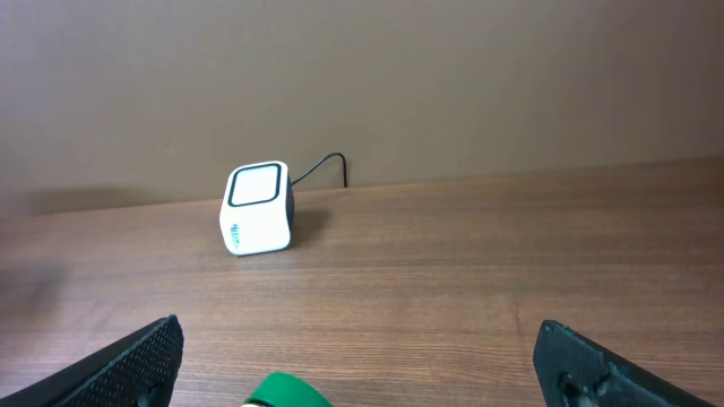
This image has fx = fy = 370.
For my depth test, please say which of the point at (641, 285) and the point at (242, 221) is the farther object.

the point at (242, 221)

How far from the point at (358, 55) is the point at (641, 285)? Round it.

roughly 45 centimetres

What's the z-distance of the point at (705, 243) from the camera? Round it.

roughly 38 centimetres

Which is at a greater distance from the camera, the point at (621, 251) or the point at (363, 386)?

the point at (621, 251)

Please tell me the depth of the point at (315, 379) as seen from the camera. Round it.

roughly 30 centimetres

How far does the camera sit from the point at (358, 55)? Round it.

roughly 54 centimetres

